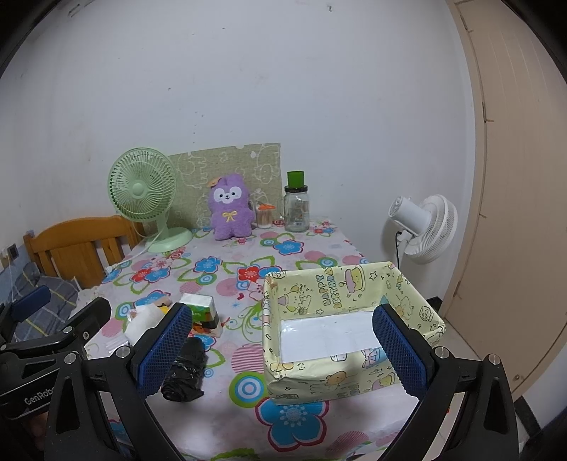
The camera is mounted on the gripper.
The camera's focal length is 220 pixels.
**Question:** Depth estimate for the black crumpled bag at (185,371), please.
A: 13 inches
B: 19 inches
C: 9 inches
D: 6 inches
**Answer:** C

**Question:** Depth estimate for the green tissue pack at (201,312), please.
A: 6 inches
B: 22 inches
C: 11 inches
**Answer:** C

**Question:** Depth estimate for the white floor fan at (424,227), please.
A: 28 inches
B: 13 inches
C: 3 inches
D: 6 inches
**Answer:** A

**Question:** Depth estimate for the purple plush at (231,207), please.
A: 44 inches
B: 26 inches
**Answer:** B

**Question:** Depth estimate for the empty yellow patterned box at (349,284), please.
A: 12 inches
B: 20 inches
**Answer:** A

